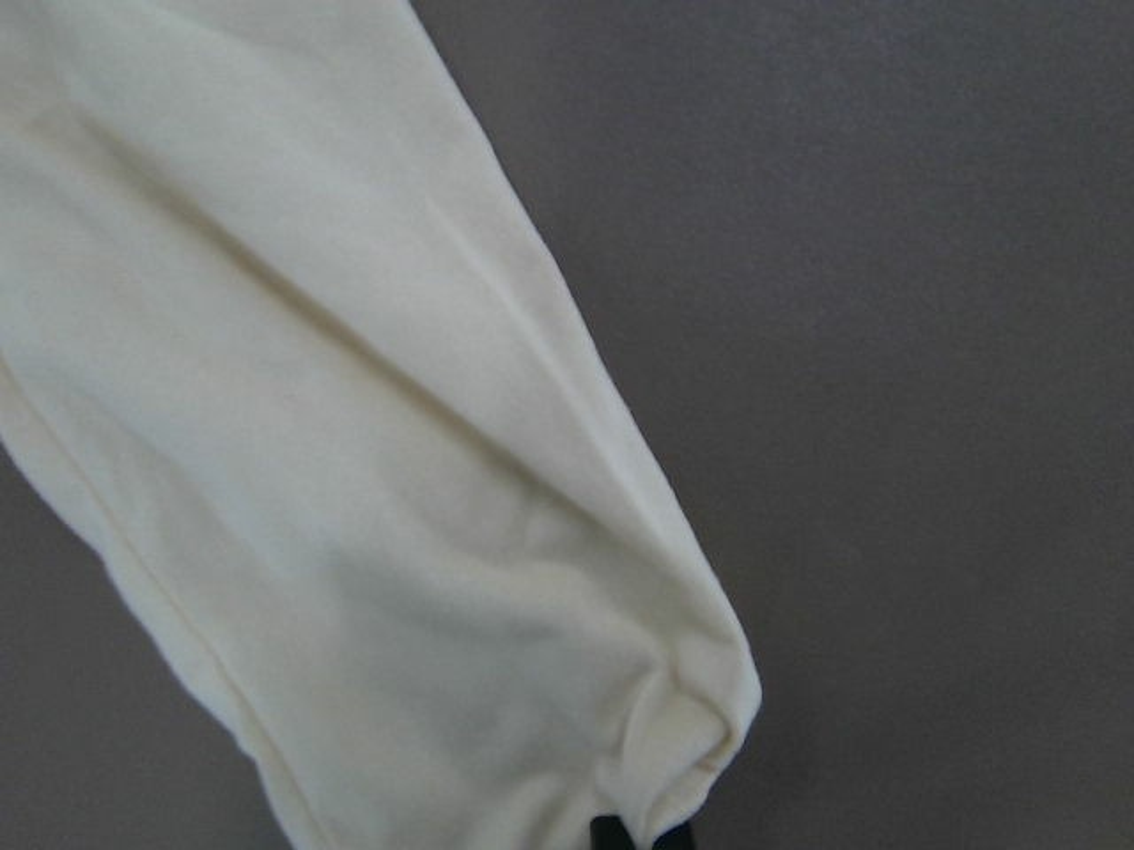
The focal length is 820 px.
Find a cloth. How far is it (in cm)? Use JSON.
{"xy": [309, 390], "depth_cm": 15.8}
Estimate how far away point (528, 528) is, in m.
0.157
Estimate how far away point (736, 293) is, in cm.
15.3
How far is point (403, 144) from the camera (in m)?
0.155
